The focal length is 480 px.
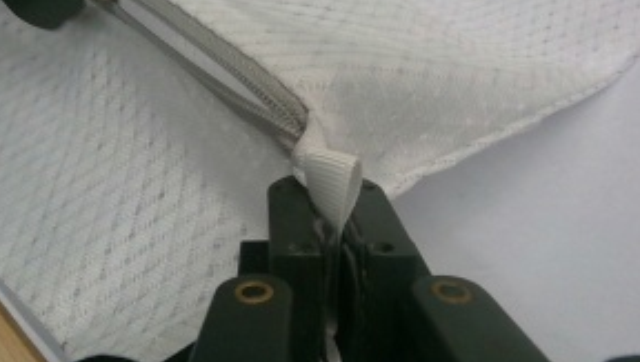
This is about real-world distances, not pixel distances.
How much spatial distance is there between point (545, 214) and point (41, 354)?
17.0 cm

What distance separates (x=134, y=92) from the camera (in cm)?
16.2

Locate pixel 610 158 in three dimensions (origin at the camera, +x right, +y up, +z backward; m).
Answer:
(0.111, 0.009, -0.196)

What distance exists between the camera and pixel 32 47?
0.172m

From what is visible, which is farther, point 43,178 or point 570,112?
point 570,112

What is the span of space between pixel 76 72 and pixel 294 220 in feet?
0.406

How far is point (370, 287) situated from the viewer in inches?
2.99

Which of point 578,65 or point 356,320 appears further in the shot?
point 578,65

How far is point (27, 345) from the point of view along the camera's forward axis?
0.412 feet

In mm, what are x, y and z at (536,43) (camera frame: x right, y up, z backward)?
(91, 58, -212)

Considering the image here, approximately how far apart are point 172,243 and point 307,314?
76 mm

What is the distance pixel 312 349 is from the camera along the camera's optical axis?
0.076 m

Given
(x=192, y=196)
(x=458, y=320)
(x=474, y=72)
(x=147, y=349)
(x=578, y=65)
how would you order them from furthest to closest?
1. (x=578, y=65)
2. (x=474, y=72)
3. (x=192, y=196)
4. (x=147, y=349)
5. (x=458, y=320)

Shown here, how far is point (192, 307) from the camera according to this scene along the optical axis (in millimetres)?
129

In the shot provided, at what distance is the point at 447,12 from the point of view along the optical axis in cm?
21.4

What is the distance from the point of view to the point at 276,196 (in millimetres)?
97
